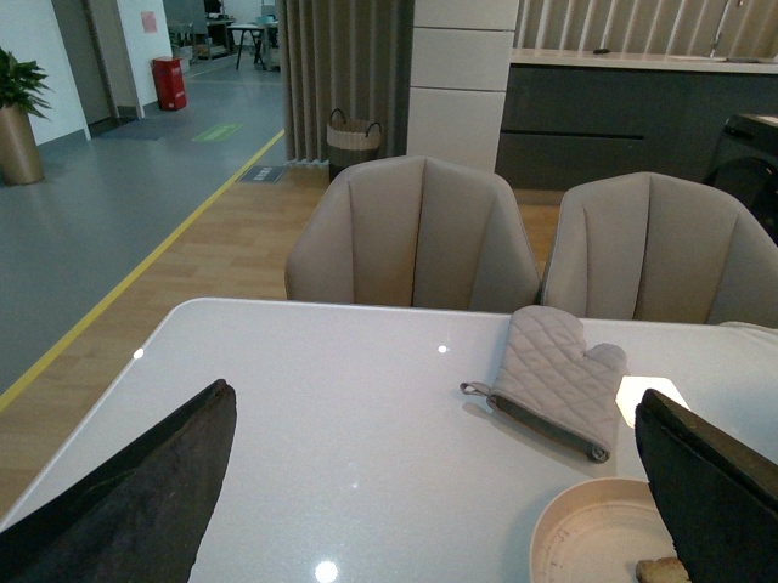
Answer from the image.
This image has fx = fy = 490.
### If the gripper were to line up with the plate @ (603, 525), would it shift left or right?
Right

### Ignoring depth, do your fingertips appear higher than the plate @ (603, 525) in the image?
Yes

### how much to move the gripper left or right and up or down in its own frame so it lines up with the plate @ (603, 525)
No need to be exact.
Right by 19cm, then down by 33cm

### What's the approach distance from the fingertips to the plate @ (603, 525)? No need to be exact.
20cm

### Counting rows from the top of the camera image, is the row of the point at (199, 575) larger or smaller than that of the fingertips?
Larger

